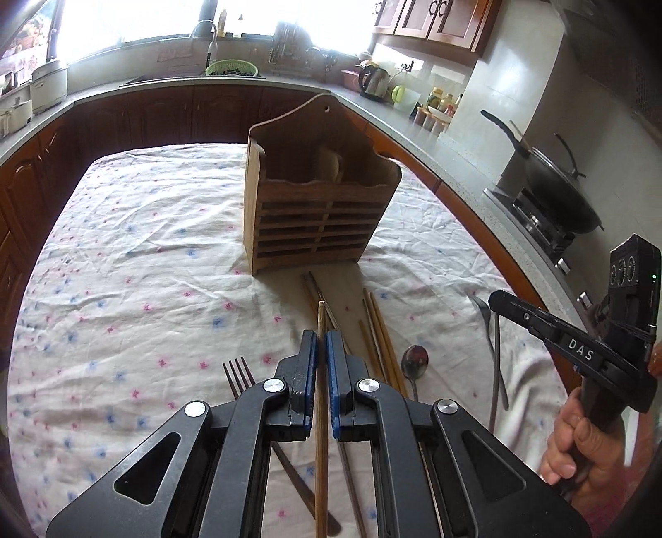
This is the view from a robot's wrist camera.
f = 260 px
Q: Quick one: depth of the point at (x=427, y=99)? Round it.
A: 113 cm
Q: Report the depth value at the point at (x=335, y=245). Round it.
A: 28 cm
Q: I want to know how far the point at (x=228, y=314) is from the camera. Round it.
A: 23 cm
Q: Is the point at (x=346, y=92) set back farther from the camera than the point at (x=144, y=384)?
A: yes
